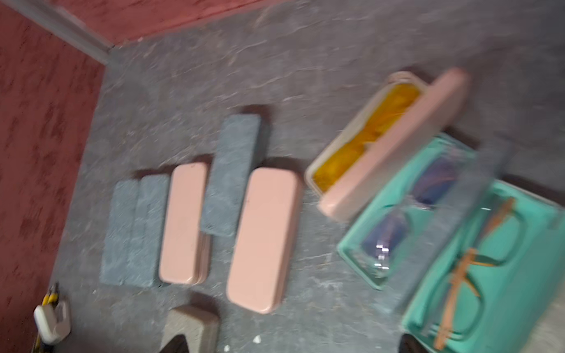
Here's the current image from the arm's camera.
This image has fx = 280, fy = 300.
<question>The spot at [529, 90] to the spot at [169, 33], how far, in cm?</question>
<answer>roughly 61 cm</answer>
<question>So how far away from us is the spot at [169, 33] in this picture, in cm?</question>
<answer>roughly 60 cm</answer>
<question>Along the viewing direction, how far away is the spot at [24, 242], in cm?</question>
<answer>roughly 59 cm</answer>
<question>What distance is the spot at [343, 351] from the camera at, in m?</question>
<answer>roughly 0.29 m</answer>
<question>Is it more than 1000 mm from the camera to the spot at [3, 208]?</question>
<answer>no</answer>
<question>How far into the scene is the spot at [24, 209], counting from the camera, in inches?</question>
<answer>roughly 23 in</answer>
